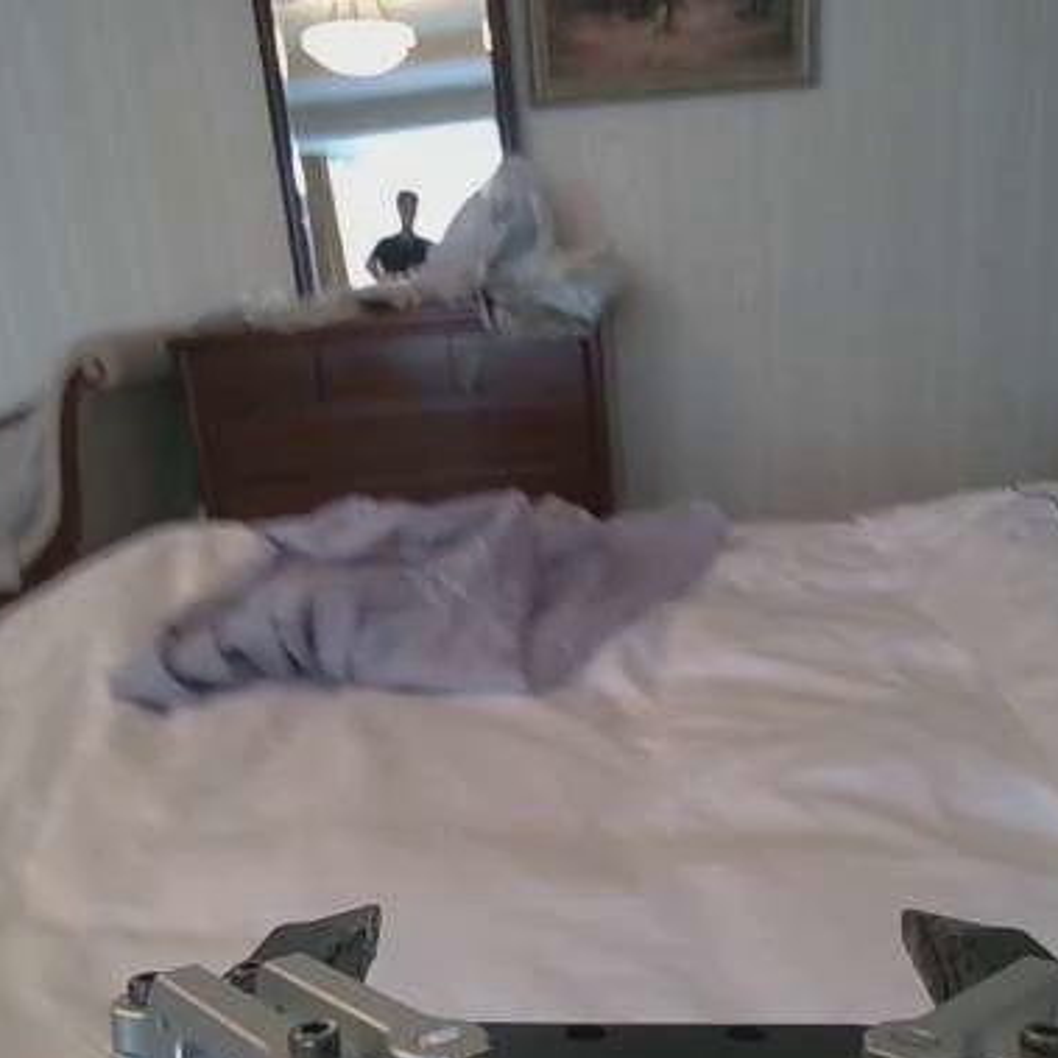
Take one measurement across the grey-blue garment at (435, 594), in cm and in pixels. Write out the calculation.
Real span ≈ 53.1 cm
Opposite edges: (192, 607), (697, 581)
Span in pixels = sqrt((697 - 192)^2 + (607 - 581)^2) = 506 px
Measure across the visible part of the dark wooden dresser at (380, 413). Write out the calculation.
Real span ≈ 112.7 cm
Opposite edges: (192, 417), (605, 410)
Span in pixels = sqrt((605 - 192)^2 + (417 - 410)^2) = 413 px
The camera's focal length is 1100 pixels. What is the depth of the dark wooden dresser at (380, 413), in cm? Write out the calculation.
Depth = focal length * real span / span in pixels = 1100 * 112.7 / 413 = 300.2 cm
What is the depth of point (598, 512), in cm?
296.0
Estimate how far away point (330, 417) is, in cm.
294.5
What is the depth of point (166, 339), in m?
2.917
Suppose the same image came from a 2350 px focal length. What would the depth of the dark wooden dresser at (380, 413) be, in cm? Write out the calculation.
Depth = focal length * real span / span in pixels = 2350 * 112.7 / 413 = 641.3 cm
